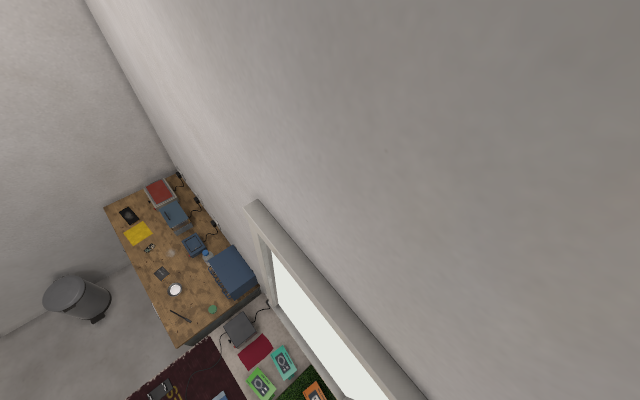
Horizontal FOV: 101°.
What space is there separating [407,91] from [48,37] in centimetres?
162.0

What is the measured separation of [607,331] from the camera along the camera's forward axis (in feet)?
0.468

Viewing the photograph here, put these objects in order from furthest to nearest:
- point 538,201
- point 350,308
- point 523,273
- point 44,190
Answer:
point 44,190
point 350,308
point 523,273
point 538,201

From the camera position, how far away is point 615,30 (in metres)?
0.089

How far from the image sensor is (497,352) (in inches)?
8.72

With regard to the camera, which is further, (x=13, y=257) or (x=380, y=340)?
(x=13, y=257)

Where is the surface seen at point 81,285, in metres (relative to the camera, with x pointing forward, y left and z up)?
(1.884, 1.712, -0.614)

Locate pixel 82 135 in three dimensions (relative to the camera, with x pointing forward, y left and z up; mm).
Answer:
(1415, 1280, 348)

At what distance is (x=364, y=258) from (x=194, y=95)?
0.475m

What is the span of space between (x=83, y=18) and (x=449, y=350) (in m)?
1.700

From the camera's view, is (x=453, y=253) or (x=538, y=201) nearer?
(x=538, y=201)

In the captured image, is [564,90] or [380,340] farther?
[380,340]

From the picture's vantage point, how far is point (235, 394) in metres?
1.373

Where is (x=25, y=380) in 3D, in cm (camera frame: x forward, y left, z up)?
(184.9, 207.4, -127.1)

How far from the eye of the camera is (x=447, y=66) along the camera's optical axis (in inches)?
5.35

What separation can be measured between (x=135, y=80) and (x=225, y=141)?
95.8 centimetres

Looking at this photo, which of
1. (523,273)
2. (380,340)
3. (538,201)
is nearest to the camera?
(538,201)

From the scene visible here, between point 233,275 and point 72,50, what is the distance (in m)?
1.278

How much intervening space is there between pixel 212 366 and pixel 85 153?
1.386m

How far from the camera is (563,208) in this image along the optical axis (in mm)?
128

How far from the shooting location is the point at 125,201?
1.808 metres

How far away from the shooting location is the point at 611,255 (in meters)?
0.123

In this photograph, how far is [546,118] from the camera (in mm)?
116
